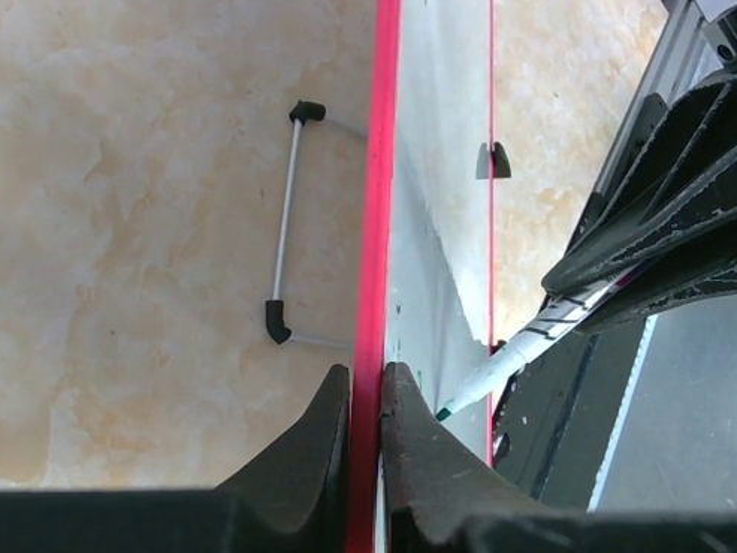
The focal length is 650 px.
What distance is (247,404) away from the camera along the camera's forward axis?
1.173ft

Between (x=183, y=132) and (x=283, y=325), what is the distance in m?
0.123

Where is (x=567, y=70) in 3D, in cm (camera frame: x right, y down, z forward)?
(18.9, -19.5, 61.9)

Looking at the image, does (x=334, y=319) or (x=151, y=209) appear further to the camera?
(x=334, y=319)

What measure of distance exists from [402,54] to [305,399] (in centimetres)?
25.1

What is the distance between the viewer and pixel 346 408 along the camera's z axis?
12.4 centimetres

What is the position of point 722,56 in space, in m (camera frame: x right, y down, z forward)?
(0.112, -0.069, 0.204)

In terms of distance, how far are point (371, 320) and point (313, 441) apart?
0.153 feet

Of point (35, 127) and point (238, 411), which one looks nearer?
point (35, 127)

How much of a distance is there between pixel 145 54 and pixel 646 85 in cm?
55.0

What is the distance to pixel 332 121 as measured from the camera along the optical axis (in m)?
0.433

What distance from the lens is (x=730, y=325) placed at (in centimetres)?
70.7

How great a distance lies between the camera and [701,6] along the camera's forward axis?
824 millimetres

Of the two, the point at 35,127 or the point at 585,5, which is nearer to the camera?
the point at 35,127

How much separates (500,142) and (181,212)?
11.08 inches

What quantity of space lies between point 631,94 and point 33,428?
25.01 inches

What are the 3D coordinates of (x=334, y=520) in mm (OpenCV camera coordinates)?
(-5, 37, 98)

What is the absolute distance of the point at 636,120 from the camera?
670 mm

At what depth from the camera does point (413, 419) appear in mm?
111

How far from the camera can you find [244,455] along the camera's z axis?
350 mm

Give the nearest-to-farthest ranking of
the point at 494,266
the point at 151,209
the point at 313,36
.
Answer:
the point at 151,209 < the point at 313,36 < the point at 494,266

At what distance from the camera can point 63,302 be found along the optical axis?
0.311m

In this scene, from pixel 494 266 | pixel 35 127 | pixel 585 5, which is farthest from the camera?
pixel 585 5
